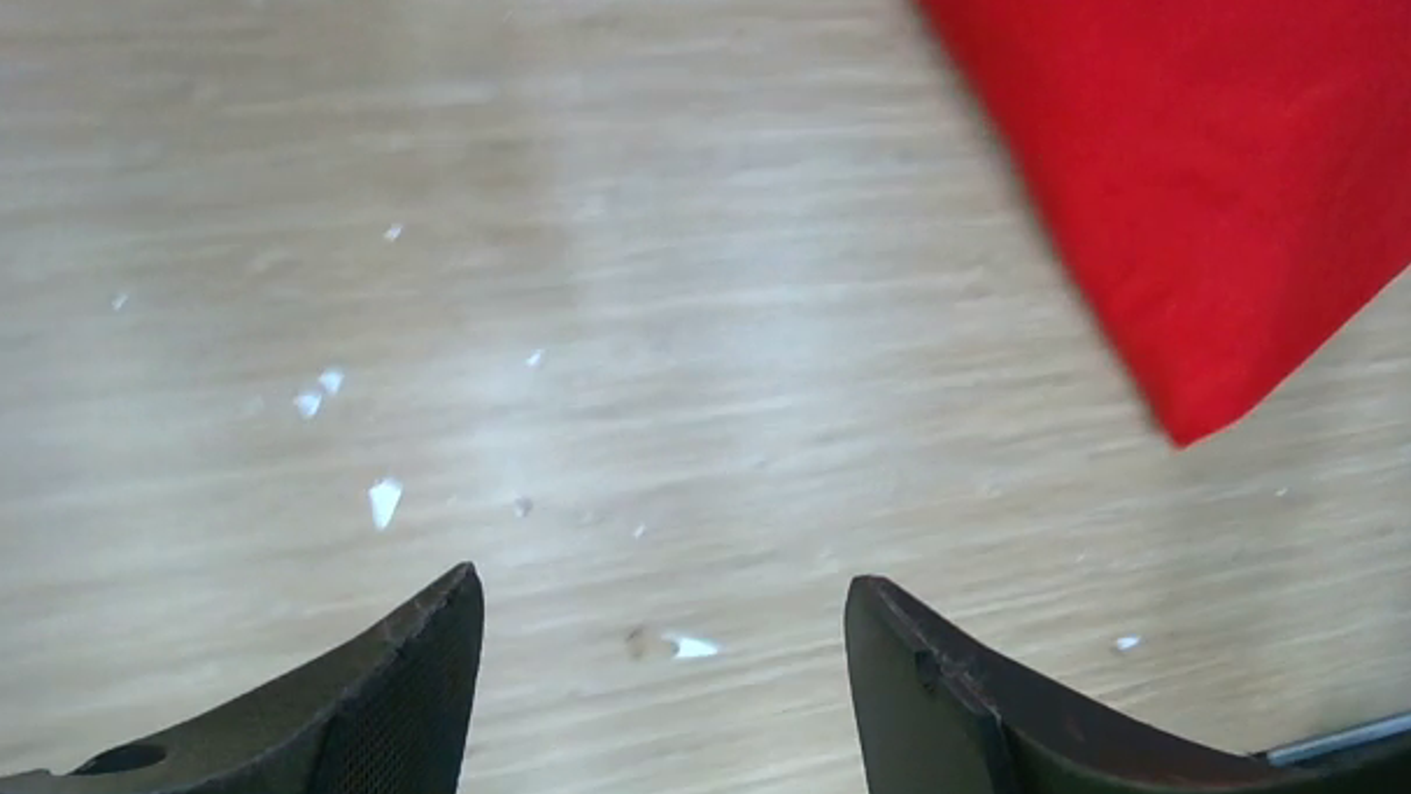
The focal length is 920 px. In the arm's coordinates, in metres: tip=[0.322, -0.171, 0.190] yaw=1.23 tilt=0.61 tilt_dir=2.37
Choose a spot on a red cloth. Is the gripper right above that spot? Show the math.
Red cloth: pixel (1204, 84)
Where the gripper would land: (527, 368)
Error right in the picture ≈ 0.235 m
Error up in the picture ≈ 0.093 m
Picture right, in the arm's axes = (cos(yaw), sin(yaw)) = (cos(1.23), sin(1.23)) = (0.334, 0.942)
Picture up, in the arm's axes = (-sin(yaw), cos(yaw)) = (-0.942, 0.334)
Move = error right × picture right + error up × picture up = 0.235 × (0.334, 0.942) + 0.093 × (-0.942, 0.334) = (-0.009, 0.252) m
Goal = tip + move = (0.322, -0.171) + (-0.009, 0.252) = (0.313, 0.081) m
Distance to move = √((-0.009)² + 0.252²) = 0.252 m
Lined up (within 0.02 m)? 0.252 ≥ 0.02, so no
